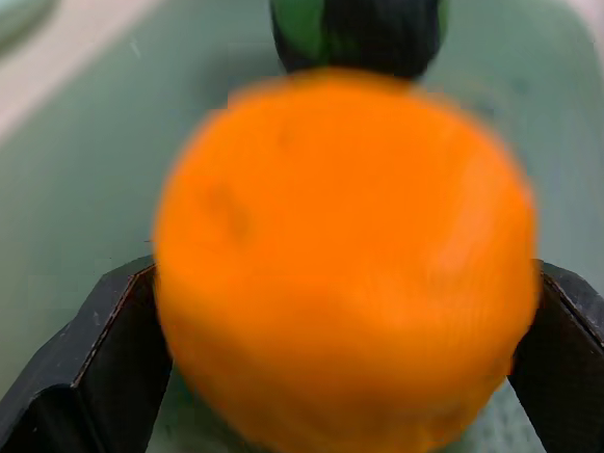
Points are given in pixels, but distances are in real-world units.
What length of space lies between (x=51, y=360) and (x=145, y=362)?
0.056 ft

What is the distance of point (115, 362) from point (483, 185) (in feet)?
0.214

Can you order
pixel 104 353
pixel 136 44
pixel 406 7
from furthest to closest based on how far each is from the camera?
pixel 136 44, pixel 406 7, pixel 104 353

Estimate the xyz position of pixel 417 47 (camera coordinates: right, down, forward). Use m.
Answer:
(0.035, -0.055, 0.126)

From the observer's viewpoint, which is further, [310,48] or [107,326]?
[310,48]

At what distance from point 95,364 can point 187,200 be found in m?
0.029

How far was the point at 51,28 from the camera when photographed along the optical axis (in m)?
0.173

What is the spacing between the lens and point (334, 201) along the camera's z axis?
62mm

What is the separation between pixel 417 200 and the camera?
62 millimetres

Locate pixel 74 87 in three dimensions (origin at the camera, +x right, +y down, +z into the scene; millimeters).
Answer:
(-85, -52, 150)

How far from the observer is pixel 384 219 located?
6.1 cm

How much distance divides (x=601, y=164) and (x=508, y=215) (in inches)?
4.82

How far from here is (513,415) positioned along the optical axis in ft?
0.312

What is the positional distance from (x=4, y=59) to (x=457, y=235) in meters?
0.184

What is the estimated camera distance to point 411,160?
65mm

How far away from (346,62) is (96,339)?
4.08 inches

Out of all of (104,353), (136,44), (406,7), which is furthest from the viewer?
(136,44)

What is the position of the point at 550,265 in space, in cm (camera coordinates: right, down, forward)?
(4.8, 0.8, 7.9)

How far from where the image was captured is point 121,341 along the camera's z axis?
0.067 m

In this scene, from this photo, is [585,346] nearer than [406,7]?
Yes

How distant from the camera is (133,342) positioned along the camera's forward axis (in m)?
0.070

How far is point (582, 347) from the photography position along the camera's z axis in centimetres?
6.6
